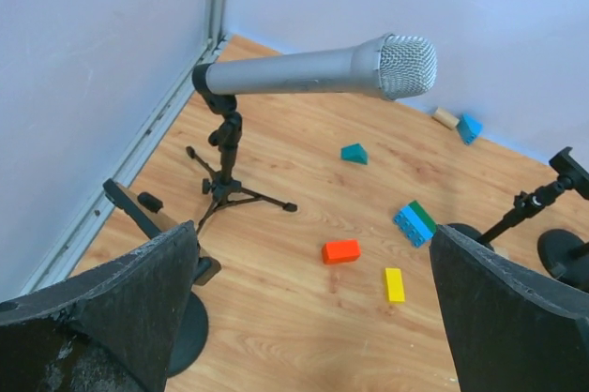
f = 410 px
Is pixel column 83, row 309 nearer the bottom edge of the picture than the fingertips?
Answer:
Yes.
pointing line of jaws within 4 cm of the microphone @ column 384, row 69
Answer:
No
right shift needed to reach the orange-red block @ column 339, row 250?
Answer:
Yes
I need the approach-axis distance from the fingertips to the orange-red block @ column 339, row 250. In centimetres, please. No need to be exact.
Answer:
Around 21 cm forward.
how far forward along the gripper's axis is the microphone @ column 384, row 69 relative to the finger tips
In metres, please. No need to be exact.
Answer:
Looks like 0.16 m.
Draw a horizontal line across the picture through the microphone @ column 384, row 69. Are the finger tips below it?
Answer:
Yes.
